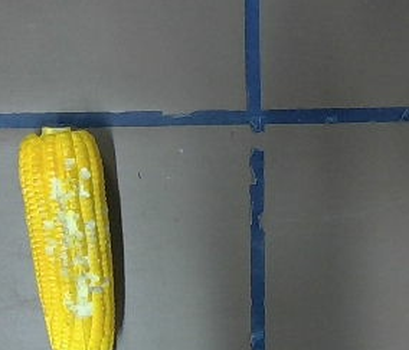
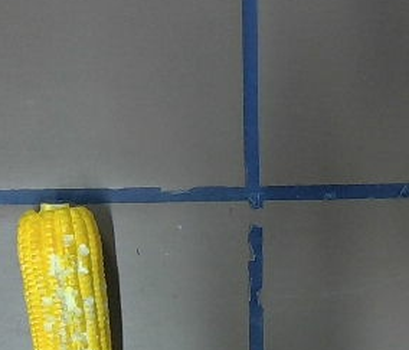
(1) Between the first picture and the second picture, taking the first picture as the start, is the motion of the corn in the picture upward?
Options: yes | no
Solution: no
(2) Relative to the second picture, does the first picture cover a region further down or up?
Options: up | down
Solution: down
